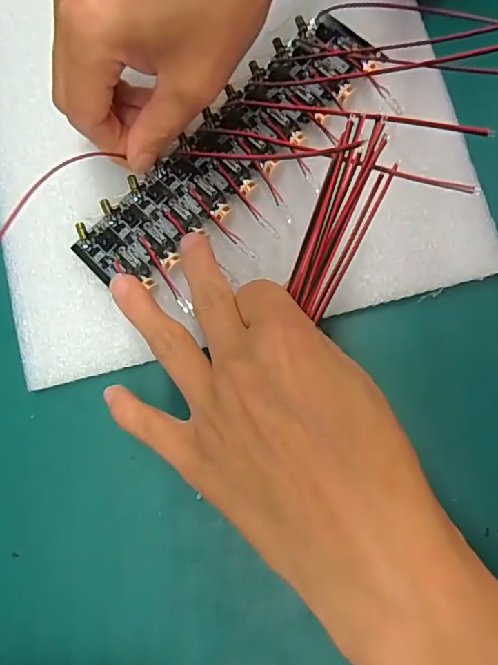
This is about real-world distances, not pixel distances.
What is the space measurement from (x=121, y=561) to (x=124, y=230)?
5.66 inches

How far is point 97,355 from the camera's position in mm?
219

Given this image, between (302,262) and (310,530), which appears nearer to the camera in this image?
(310,530)

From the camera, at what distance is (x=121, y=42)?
6.50 inches

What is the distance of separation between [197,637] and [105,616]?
0.126 ft

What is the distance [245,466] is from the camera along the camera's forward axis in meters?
0.15

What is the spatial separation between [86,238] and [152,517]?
127 millimetres

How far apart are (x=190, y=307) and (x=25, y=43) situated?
0.17 metres

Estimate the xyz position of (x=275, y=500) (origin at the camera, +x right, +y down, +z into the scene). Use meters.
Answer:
(0.008, 0.049, 0.141)

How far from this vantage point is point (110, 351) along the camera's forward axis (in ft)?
0.72

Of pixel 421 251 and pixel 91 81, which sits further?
pixel 421 251

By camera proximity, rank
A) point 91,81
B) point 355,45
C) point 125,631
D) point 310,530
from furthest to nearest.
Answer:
point 355,45, point 125,631, point 91,81, point 310,530

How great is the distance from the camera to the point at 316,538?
13.4 cm

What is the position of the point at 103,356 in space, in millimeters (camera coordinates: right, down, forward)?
(-65, 11, 218)

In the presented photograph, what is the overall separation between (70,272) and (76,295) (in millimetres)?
12

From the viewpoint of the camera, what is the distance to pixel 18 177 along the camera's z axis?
235mm

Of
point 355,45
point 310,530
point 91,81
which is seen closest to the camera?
point 310,530

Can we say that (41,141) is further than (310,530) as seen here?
Yes

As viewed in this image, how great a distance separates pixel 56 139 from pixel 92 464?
0.15 meters

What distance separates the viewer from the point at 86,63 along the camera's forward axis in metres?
0.17

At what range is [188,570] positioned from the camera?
20.9 centimetres

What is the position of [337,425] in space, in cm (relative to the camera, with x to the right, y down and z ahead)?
(2.5, 2.7, 13.9)

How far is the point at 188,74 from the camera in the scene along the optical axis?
0.18 m
